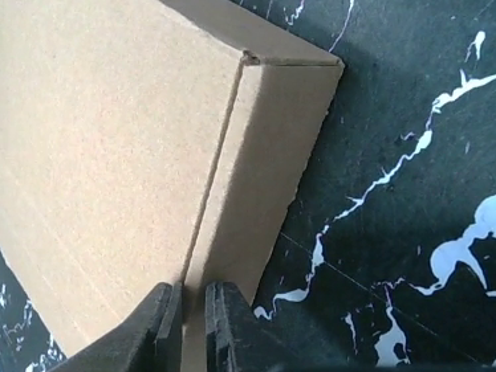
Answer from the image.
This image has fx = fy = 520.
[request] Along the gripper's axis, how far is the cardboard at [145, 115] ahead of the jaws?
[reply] 1.4 in along the approach axis.
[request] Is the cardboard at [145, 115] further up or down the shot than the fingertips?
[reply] In the shot, the cardboard at [145, 115] appears further up.
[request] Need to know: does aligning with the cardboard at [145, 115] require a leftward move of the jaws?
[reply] Yep.
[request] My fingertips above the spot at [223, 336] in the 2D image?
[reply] Yep.
